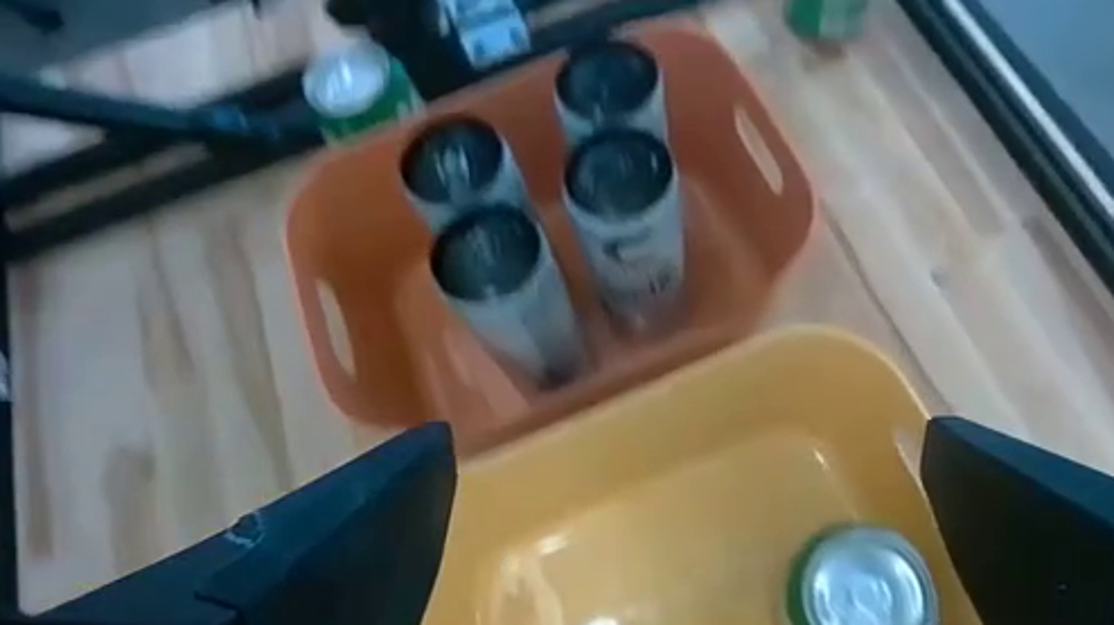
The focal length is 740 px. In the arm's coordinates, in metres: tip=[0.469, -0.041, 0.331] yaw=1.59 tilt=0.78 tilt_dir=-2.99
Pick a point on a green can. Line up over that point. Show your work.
Green can: pixel (869, 605)
Where the gripper would land: (734, 600)
Offset right in the picture ≈ 0.056 m
Offset up in the picture ≈ -0.010 m
Picture right, in the arm's axes = (cos(yaw), sin(yaw)) = (cos(1.59), sin(1.59)) = (-0.019, 1.000)
Picture up, in the arm's axes = (-sin(yaw), cos(yaw)) = (-1.000, -0.019)
Move = offset right × picture right + offset up × picture up = 0.056 × (-0.019, 1.000) + (-0.010) × (-1.000, -0.019) = (0.009, 0.056) m
New position = tip + move = (0.469, -0.041) + (0.009, 0.056) = (0.478, 0.015) m
Distance to move = √(0.009² + 0.056²) = 0.057 m
Lined up before moving (within 0.02 m)? 0.057 ≥ 0.02, so no
